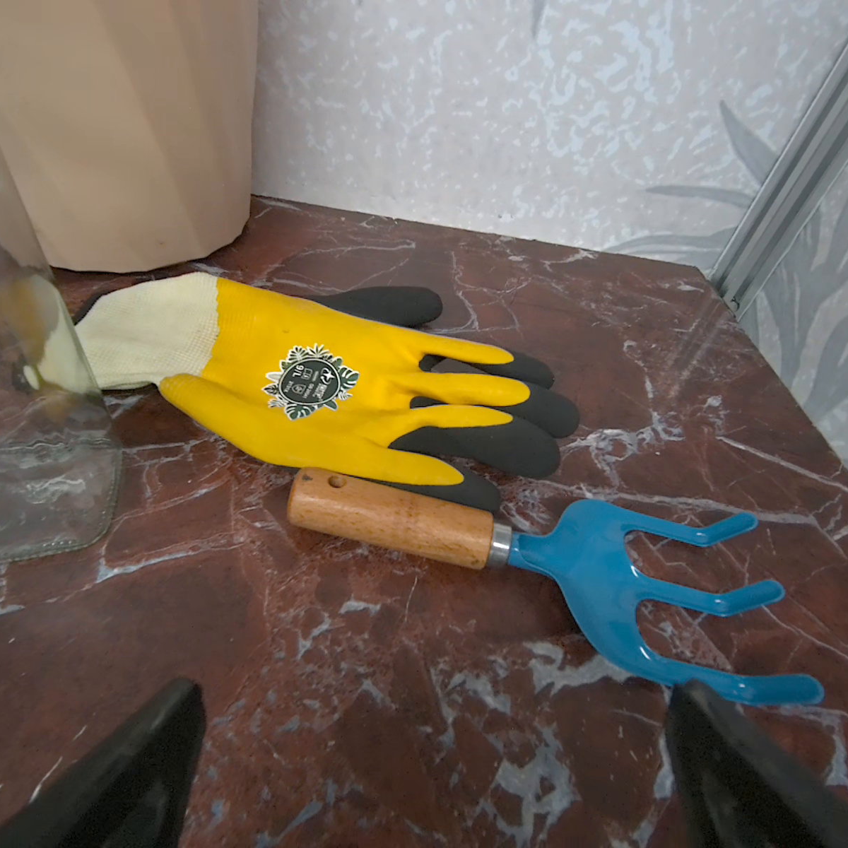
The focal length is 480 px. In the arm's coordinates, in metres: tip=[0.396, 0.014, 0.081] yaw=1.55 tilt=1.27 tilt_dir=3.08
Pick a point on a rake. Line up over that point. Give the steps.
Rake: pixel (593, 564)
Going straight down, the gripper lands at: (402, 789)
Error right in the image ≈ 0.074 m
Error up in the image ≈ 0.072 m
Image right, in the arm's axes = (cos(yaw), sin(yaw)) = (cos(1.55), sin(1.55)) = (0.021, 1.000)
Image up, in the arm's axes = (-sin(yaw), cos(yaw)) = (-1.000, 0.021)
Move = error right × image right + error up × image up = 0.074 × (0.021, 1.000) + 0.072 × (-1.000, 0.021) = (-0.070, 0.076) m
New position = tip + move = (0.396, 0.014) + (-0.070, 0.076) = (0.326, 0.090) m
Length of the move = √((-0.070)² + 0.076²) = 0.103 m
Already lined up (within 0.02 m)? 0.103 ≥ 0.02, so no
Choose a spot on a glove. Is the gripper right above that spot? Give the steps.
Glove: pixel (327, 381)
Going straight down, the gripper lands at: (402, 789)
Error right in the image ≈ -0.047 m
Error up in the image ≈ 0.147 m
Image right, in the arm's axes = (cos(yaw), sin(yaw)) = (cos(1.55), sin(1.55)) = (0.021, 1.000)
Image up, in the arm's axes = (-sin(yaw), cos(yaw)) = (-1.000, 0.021)
Move = error right × image right + error up × image up = -0.047 × (0.021, 1.000) + 0.147 × (-1.000, 0.021) = (-0.148, -0.044) m
New position = tip + move = (0.396, 0.014) + (-0.148, -0.044) = (0.248, -0.030) m
Length of the move = √((-0.148)² + (-0.044)²) = 0.154 m
Lined up (within 0.02 m)? 0.154 ≥ 0.02, so no
